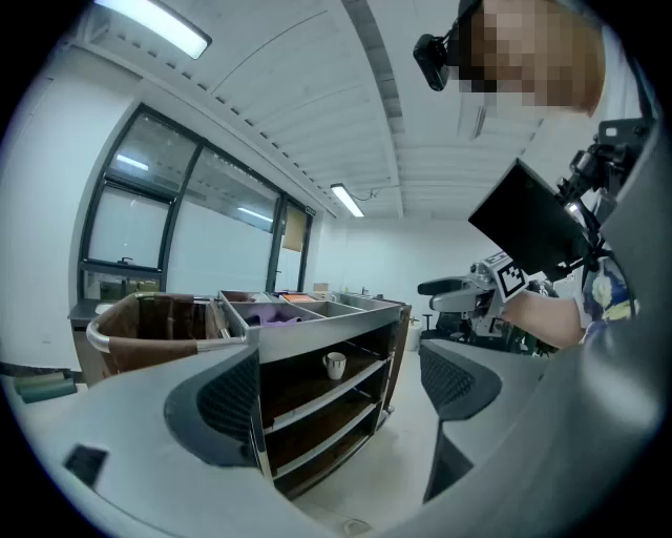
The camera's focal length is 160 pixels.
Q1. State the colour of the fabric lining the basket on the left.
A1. The fabric is brown.

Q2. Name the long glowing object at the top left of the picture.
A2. It is a ceiling light.

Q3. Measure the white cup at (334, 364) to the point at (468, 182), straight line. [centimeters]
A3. approx. 311 centimeters

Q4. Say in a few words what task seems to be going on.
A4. Operating a hand-held gripper near a cart

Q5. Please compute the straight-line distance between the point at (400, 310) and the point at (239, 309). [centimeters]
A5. approx. 78 centimeters

